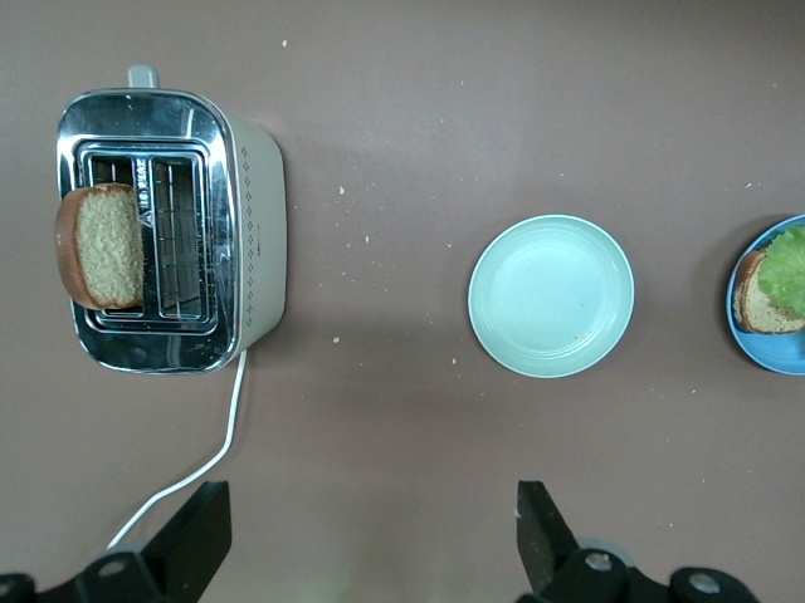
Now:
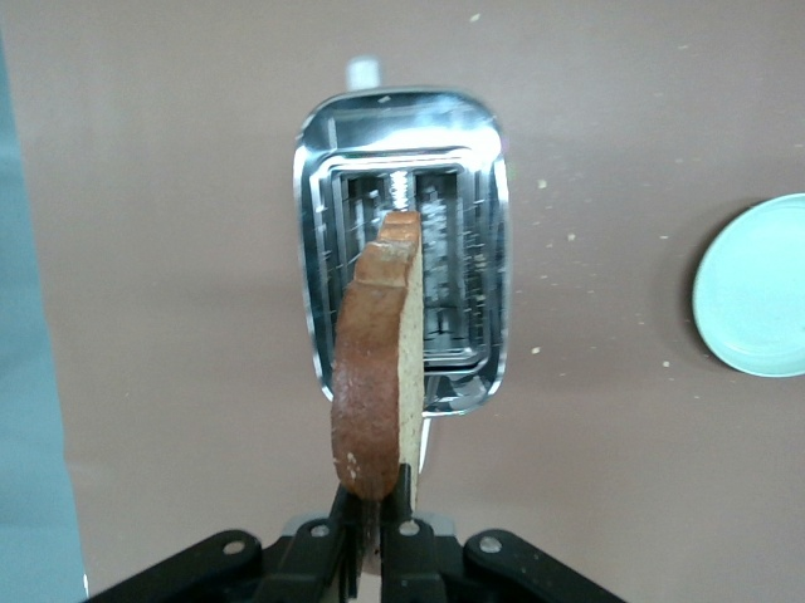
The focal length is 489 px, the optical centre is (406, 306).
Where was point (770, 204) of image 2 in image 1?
[534, 223]
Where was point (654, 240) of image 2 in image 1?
[441, 248]
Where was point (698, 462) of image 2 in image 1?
[486, 456]
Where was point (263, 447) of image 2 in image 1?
[92, 412]
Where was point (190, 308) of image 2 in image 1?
[30, 277]
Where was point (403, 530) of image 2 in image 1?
on the gripper
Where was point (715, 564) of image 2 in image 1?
[504, 554]
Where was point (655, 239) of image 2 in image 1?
[442, 247]
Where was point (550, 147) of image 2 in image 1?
[349, 159]
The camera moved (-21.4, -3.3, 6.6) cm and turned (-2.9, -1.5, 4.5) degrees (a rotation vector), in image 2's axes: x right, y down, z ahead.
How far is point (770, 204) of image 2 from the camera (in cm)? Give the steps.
Match in image 1: (534, 223)
Lens distortion: small
Corrected for the turn = (534, 223) rotated by (2.9, 1.5, -4.5) degrees = (541, 186)
Disparity in x = 541 - 770 = -229 px
Pixels from centre = 541 - 406 = 135 px
Depth = (focal length × move right - pixels from centre × move ahead) / disparity = (489 × (-21.4) - 135 × 6.6) / (-229) = (-10464.6 - 891) / (-229) = -11355.6 / (-229) = 49.6 cm
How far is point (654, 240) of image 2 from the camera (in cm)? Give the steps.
Match in image 1: (441, 248)
Lens distortion: small
Corrected for the turn = (441, 248) rotated by (2.9, 1.5, -4.5) degrees = (449, 219)
Disparity in x = 449 - 654 = -205 px
Pixels from centre = 449 - 406 = 43 px
Depth = (focal length × move right - pixels from centre × move ahead) / disparity = (489 × (-21.4) - 43 × 6.6) / (-205) = (-10464.6 - 283.8) / (-205) = -10748.4 / (-205) = 52.4 cm
